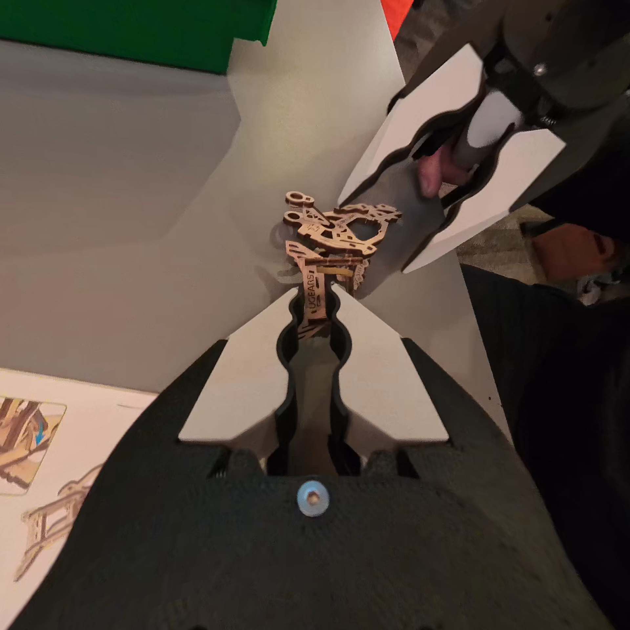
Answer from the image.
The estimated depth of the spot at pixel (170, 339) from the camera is 13.3 cm.
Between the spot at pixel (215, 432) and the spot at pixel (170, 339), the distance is 8.6 cm.
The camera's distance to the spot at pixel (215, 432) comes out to 6.4 cm.
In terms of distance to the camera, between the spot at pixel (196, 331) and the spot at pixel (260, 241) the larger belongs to the spot at pixel (260, 241).
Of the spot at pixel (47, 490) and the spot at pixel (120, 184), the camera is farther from the spot at pixel (120, 184).
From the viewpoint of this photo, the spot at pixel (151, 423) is 6.7 cm away.
